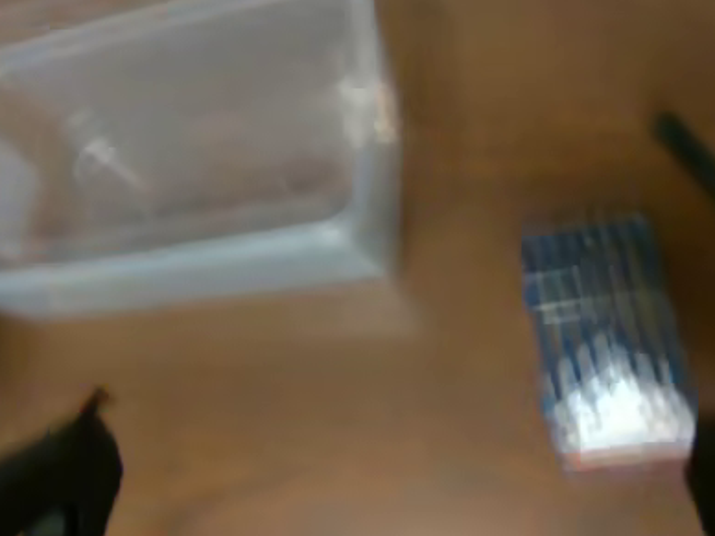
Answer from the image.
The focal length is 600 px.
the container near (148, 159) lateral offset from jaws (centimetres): left by 19.4
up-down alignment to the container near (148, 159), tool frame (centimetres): down by 6.2
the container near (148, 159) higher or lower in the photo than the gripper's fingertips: higher
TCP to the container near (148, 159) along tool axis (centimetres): 36.9
